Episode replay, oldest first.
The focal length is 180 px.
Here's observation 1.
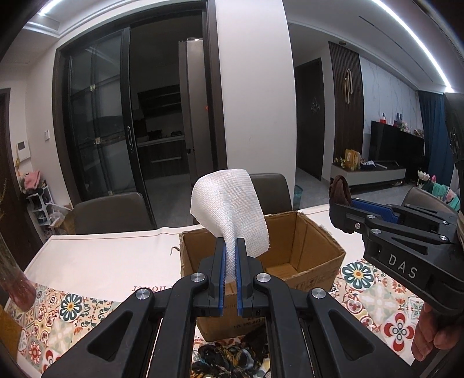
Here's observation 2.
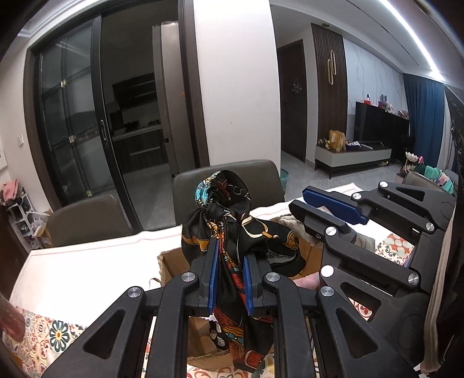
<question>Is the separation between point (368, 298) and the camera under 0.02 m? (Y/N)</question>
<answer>N</answer>
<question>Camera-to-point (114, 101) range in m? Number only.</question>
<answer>2.472</answer>
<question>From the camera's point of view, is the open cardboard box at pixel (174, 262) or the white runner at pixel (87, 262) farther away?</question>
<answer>white runner</answer>
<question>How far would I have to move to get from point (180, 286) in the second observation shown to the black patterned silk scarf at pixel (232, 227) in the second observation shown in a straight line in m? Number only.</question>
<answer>0.055</answer>
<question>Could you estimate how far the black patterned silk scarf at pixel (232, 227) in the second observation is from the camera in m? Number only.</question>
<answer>0.115</answer>
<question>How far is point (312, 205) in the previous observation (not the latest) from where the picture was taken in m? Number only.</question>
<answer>2.056</answer>
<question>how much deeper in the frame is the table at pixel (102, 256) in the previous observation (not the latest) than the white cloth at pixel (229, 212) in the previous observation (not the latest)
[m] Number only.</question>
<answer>0.308</answer>
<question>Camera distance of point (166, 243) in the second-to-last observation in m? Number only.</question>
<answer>0.503</answer>
